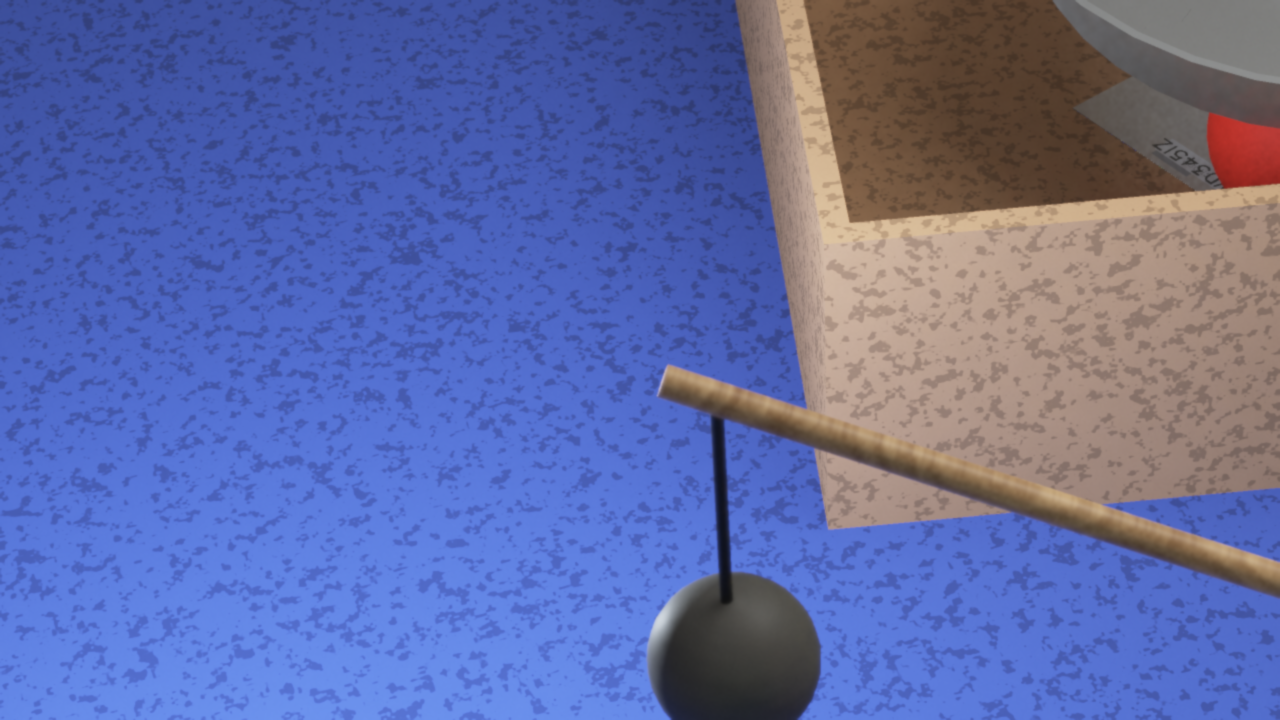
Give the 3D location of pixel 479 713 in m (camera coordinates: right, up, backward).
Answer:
(-0.049, -0.108, -0.866)

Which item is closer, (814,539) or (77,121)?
(814,539)

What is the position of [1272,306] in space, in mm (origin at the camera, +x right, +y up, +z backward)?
(193, 16, -865)

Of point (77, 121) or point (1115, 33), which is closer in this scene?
point (1115, 33)

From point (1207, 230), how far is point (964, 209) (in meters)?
0.19

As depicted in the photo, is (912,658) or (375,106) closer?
(912,658)

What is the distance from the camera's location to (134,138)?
109.2cm

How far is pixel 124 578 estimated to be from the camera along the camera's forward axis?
0.92 m

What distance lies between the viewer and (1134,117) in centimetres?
106.2

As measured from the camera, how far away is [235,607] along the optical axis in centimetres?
90.5

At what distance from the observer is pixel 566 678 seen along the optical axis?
0.87 meters

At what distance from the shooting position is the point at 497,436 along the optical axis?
957 millimetres

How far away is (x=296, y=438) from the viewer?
0.96 metres

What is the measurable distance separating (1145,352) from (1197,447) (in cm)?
4.7

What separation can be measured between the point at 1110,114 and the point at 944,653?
0.28 m

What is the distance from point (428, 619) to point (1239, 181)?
32.2cm

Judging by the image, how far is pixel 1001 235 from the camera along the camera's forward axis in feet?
2.75
